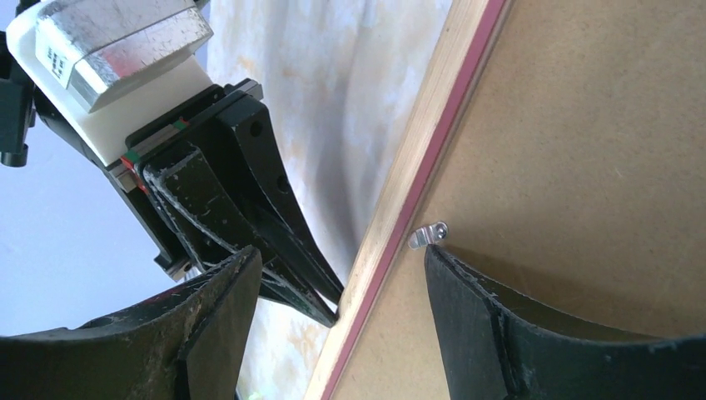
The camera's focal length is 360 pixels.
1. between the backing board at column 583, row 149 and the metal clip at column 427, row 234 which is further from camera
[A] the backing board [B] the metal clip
B
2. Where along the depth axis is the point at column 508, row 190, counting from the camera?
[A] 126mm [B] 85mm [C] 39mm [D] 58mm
A
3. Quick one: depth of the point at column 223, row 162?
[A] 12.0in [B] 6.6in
B
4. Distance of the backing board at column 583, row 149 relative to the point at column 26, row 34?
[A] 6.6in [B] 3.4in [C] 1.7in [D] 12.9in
A
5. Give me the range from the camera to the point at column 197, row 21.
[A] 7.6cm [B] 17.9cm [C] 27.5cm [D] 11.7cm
D
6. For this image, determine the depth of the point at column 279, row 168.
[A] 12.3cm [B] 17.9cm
B
